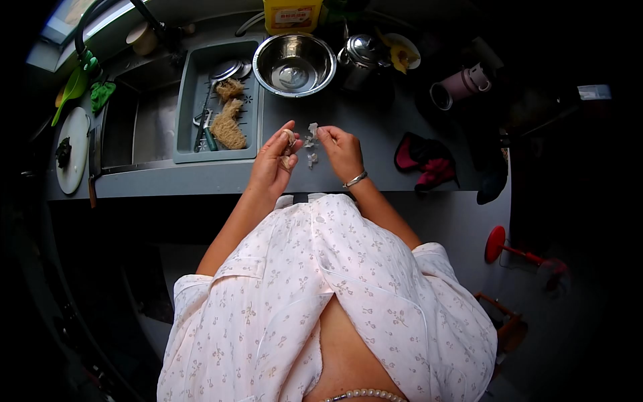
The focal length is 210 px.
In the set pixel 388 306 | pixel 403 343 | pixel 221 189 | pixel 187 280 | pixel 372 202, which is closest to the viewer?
pixel 403 343

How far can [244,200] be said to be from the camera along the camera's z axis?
1.131ft

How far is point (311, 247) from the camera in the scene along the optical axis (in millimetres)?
238

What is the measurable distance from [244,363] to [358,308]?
0.357 feet

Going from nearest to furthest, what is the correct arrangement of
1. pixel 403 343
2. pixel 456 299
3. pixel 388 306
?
pixel 403 343 → pixel 388 306 → pixel 456 299

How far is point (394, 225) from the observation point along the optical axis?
13.70 inches

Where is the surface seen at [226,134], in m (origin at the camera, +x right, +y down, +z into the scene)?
(-0.235, -0.174, 0.514)

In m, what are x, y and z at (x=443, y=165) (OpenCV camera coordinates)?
(0.411, -0.102, 0.550)

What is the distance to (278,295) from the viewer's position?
18.3 cm

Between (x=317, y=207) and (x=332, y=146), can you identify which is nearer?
(x=317, y=207)

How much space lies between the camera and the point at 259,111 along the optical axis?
0.496 meters

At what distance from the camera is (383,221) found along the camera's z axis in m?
0.353

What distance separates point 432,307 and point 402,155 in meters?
0.467

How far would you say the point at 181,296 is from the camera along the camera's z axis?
0.803 feet

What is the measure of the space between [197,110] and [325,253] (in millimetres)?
612

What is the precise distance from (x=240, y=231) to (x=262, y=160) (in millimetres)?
131

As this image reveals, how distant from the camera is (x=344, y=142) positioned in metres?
0.363

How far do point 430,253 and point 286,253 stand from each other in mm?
243

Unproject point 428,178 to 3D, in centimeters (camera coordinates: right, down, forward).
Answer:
(35.1, -5.7, 55.2)

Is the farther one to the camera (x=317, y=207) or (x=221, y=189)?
(x=221, y=189)

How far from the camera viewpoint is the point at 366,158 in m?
0.537

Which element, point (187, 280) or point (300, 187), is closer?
point (187, 280)

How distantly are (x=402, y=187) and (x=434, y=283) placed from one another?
14.44 inches
